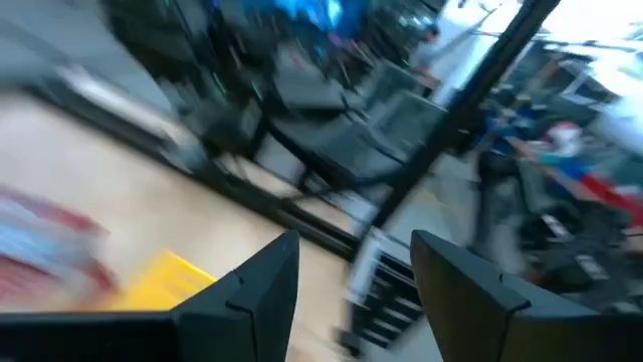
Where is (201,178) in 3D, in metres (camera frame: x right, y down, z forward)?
(-0.254, -0.012, 0.672)

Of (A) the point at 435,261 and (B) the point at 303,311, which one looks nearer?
(A) the point at 435,261

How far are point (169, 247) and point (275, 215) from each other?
22.9 cm

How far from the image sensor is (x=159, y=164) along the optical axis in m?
0.66

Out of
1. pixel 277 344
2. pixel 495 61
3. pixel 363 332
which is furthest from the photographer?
pixel 363 332

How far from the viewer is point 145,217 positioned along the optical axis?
0.53 meters

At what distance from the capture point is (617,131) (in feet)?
10.79

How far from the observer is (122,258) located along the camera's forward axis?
0.46m

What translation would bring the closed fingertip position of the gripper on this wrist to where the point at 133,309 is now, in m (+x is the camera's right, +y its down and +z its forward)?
(-0.236, 0.128, 0.271)

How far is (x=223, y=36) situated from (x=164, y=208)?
325 mm

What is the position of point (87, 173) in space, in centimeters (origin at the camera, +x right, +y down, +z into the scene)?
(-40.1, -1.9, 54.7)

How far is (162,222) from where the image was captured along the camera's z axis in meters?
0.54

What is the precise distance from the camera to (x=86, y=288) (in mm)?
397

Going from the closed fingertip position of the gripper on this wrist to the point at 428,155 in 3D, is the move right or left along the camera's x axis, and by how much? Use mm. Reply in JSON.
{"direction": "right", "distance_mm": 178}

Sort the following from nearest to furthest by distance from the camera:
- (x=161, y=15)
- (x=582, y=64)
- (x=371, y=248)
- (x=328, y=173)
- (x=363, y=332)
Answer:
(x=161, y=15) → (x=363, y=332) → (x=371, y=248) → (x=328, y=173) → (x=582, y=64)

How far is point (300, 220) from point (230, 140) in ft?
0.75

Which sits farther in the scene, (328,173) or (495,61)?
(328,173)

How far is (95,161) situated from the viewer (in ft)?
1.89

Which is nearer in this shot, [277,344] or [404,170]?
[277,344]

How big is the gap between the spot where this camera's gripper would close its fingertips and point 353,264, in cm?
62.2

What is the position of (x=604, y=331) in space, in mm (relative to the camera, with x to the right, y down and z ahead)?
(36, 19, 41)

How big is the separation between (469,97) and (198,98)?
0.42 m

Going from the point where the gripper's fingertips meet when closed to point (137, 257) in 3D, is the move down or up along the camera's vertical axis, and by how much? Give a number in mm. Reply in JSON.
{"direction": "down", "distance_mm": 87}

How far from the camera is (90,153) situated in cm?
58.7

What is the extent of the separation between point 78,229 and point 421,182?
55.2cm

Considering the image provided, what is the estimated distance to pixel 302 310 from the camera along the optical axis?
1.781 ft

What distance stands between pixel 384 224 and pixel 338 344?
24.3 centimetres
